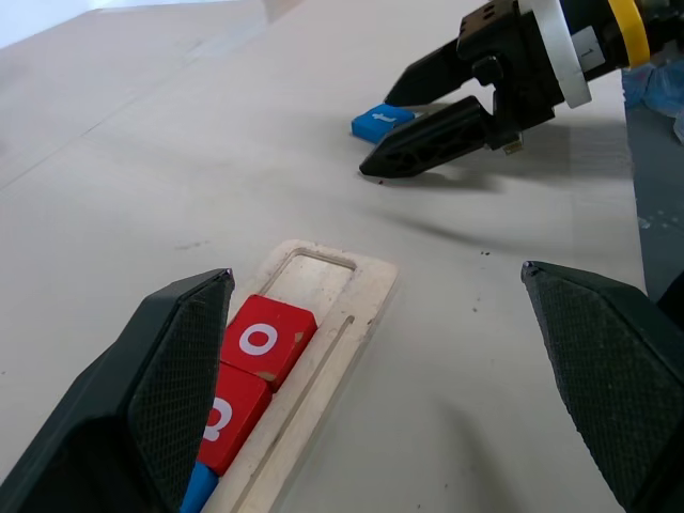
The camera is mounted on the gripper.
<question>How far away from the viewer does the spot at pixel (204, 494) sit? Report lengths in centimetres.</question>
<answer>I'd estimate 12.5 centimetres.</answer>
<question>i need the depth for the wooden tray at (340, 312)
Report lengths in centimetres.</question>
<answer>It's 17.2 centimetres away.</answer>
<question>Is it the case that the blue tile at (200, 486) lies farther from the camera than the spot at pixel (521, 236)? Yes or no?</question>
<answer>no</answer>
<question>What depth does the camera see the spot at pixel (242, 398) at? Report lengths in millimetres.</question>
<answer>I'd say 143 millimetres.</answer>
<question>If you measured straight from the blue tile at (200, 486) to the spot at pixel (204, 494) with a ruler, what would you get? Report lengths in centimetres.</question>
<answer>It's about 0.3 centimetres.</answer>
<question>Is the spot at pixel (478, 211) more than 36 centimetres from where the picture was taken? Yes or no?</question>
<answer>no</answer>
